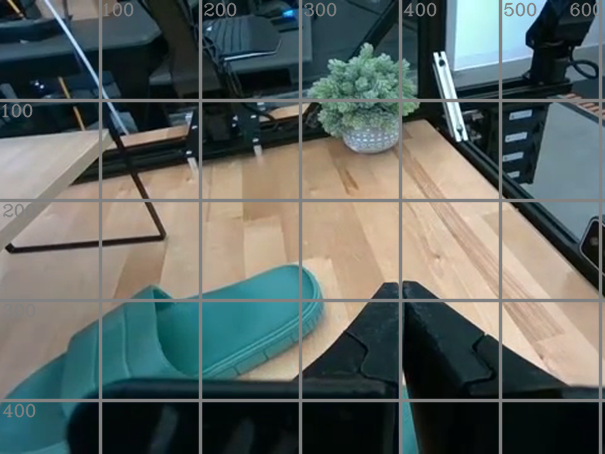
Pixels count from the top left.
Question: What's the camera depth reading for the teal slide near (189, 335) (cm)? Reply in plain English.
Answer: The camera's distance to the teal slide near (189, 335) comes out to 36.0 centimeters.

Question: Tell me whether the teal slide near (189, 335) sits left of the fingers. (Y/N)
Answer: Y

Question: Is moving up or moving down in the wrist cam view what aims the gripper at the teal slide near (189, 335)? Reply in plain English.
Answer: To be aimed dead at the teal slide near (189, 335), I should move in my camera view down.

